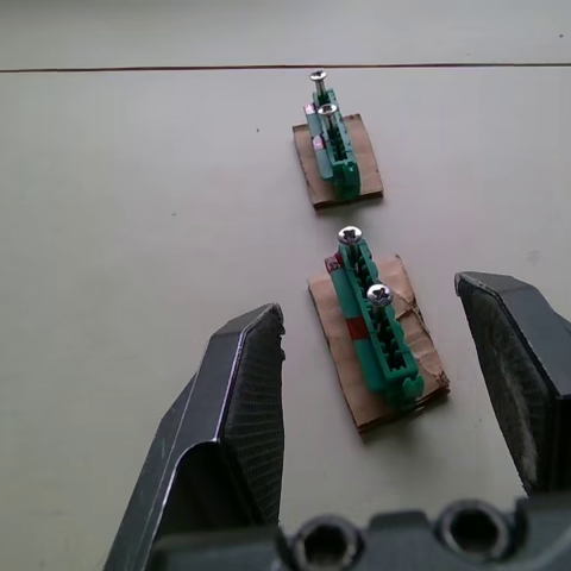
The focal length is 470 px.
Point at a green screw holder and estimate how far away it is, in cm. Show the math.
Position in the image: (388, 363)
Opposite edges: (340, 233), (404, 408)
Apparent size = sqrt((404 - 340)**2 + (408 - 233)**2) = 186 px
Actual size ~ 4.8 cm
Distance = focal length * actual size / apparent size = 470 * 4.8 / 186 = 12.1 cm
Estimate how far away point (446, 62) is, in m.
0.189
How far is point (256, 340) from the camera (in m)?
0.080
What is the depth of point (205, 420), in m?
0.064
